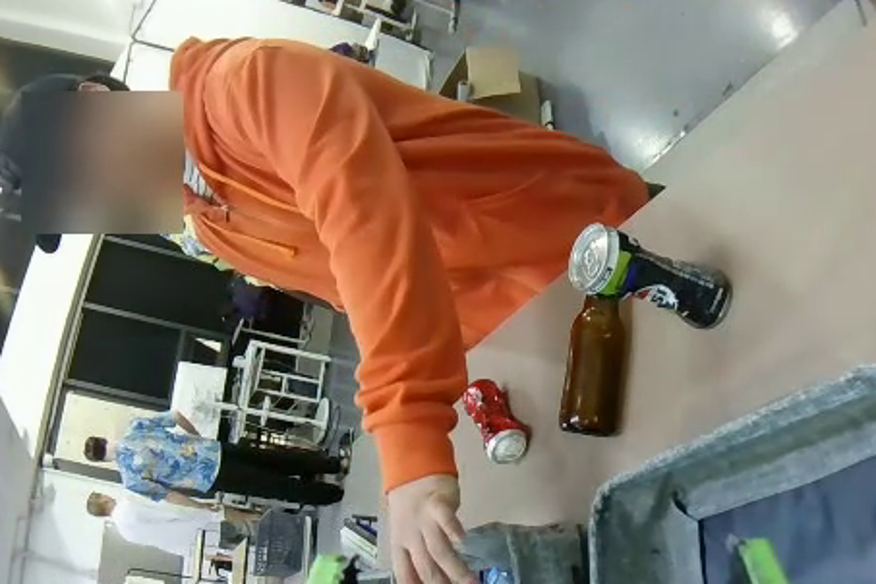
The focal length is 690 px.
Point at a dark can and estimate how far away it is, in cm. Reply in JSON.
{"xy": [610, 265], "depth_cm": 51.8}
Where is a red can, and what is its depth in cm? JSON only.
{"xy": [505, 436], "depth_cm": 81.3}
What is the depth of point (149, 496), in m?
4.215
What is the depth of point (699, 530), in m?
0.535
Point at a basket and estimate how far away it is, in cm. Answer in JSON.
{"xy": [279, 532], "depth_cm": 249.0}
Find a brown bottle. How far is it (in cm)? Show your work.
Position in the image: (596, 339)
Edge pixels: (566, 361), (624, 369)
Size in pixels = √((624 - 566)² + (369 - 361)²) = 59 px
Actual size ≈ 5.7 cm
Depth = focal length × actual size / size in pixels = 690 × 5.7 / 59 = 66.7 cm
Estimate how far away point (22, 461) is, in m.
4.759
